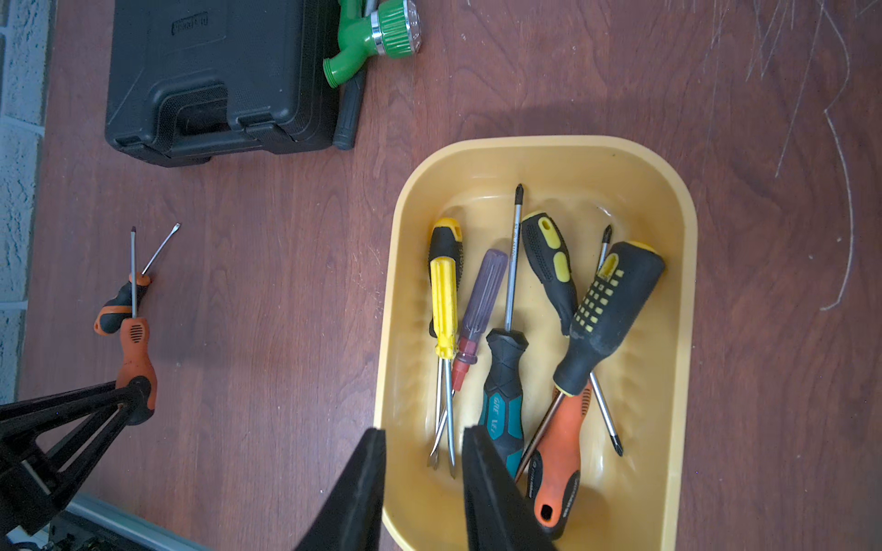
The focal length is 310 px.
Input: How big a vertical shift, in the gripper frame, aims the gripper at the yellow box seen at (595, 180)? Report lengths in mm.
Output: up: 46 millimeters
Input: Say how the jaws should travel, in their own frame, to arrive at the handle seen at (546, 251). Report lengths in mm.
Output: right: 80 millimeters, up: 5 millimeters, forward: 131 millimeters
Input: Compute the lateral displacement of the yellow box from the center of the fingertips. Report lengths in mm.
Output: right: 111 millimeters
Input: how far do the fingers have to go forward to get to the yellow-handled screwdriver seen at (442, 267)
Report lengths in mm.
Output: 134 millimeters
